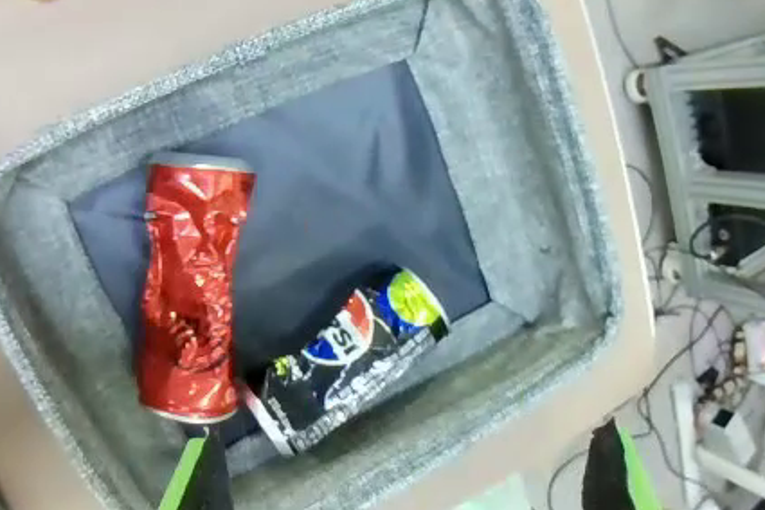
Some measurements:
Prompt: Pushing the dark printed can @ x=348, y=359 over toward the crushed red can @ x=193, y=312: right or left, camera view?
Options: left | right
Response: left

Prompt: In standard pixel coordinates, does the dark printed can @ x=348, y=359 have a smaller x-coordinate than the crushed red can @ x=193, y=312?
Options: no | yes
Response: no

